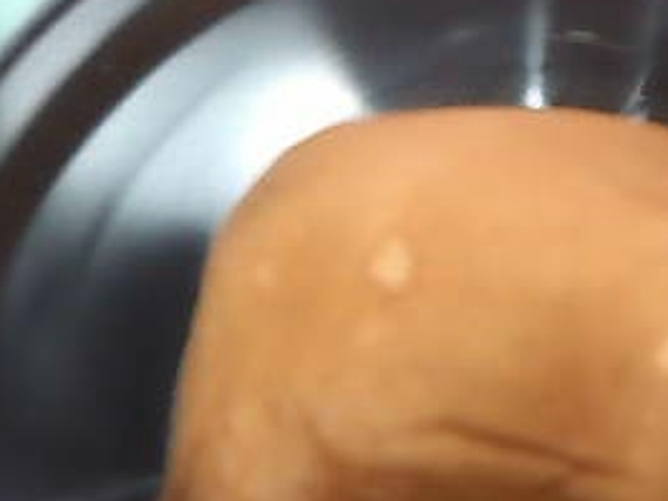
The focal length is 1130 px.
Q1. Need depth of the potato seen at (490, 489) from the camera.
A1. Depth: 6.6 cm.

Q2. the depth at the point at (565, 260)?
A2. It's about 6.9 cm away.

Q3. So how far is the point at (618, 54) from the potato seen at (490, 489)?
A3. 7.4 cm or so.

Q4. What distance separates the point at (512, 18) from the camera?
A4. Close to 12.7 cm.

